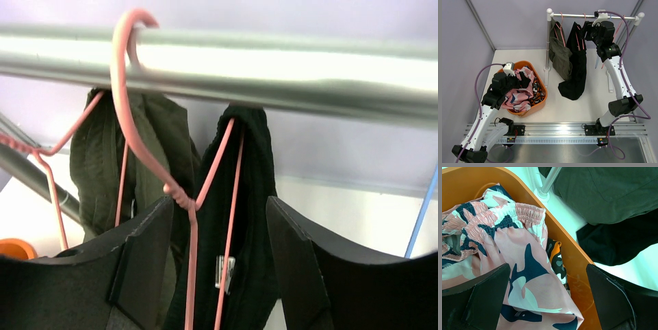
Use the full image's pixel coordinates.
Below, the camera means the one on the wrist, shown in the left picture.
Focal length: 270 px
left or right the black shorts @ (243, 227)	right
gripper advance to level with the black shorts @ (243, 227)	5 cm
